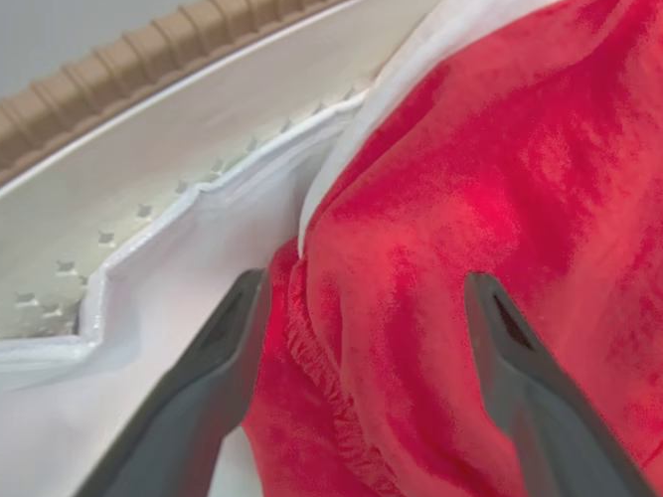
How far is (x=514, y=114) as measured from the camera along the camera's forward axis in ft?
0.44

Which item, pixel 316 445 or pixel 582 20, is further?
pixel 316 445

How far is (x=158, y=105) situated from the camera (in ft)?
0.34

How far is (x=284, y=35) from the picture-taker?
11.1cm

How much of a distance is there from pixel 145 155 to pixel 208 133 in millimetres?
16

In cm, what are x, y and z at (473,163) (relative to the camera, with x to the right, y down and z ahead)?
(4.2, -2.5, 14.0)

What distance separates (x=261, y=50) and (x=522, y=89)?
7.1cm

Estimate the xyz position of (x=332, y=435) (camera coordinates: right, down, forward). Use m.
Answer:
(0.001, 0.062, 0.159)

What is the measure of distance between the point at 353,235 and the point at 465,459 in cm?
7.4

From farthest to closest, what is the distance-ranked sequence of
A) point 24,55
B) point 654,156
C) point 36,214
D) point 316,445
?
point 24,55 → point 316,445 → point 654,156 → point 36,214

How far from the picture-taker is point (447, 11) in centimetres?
13.2

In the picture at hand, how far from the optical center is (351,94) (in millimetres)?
143

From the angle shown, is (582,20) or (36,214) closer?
(36,214)

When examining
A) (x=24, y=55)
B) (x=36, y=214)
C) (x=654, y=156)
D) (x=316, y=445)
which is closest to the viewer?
(x=36, y=214)

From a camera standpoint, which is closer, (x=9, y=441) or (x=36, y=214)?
(x=36, y=214)

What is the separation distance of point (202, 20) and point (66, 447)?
13.3 centimetres

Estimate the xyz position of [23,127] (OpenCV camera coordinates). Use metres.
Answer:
(-0.054, -0.021, 0.087)

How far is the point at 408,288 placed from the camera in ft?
0.46

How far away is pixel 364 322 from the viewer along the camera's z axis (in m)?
0.14

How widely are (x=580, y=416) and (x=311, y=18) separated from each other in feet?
0.32

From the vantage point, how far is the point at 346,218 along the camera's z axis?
0.475ft

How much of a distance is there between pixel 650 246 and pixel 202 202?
129 mm

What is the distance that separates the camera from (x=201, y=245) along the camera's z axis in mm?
150
